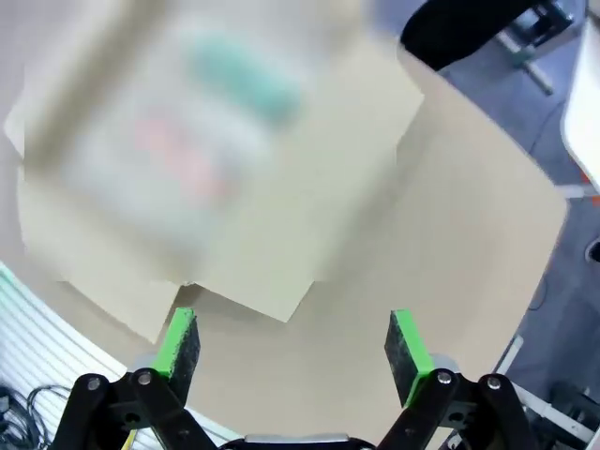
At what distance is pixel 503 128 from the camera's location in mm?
1466

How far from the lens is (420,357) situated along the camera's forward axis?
0.10m

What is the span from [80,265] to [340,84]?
0.35m

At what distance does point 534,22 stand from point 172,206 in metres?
2.16

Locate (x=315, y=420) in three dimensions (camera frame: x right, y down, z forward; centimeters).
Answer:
(2.1, 27.0, 43.6)

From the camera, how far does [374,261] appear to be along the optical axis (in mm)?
441

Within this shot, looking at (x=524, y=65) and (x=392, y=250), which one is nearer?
(x=392, y=250)

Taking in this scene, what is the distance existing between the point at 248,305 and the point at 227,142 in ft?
0.66

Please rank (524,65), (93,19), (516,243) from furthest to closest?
1. (524,65)
2. (516,243)
3. (93,19)

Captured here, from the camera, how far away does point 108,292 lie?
1.124 feet

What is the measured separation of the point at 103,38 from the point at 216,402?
1.608ft

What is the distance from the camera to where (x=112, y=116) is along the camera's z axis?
38.9 cm

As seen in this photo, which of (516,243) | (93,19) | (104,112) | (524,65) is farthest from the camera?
(524,65)

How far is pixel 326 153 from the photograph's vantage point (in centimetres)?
35.3

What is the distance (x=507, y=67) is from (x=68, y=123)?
197.5cm

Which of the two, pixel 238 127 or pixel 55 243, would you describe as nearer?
pixel 55 243

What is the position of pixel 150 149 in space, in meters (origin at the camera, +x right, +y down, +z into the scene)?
(-0.194, -0.106, 0.402)

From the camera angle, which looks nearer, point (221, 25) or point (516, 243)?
point (221, 25)

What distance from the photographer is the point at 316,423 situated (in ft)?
1.43

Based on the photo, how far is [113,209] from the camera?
0.39m

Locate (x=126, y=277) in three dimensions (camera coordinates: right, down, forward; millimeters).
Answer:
(-182, 48, 321)

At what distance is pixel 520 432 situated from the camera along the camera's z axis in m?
0.07

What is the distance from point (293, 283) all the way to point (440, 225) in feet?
0.74
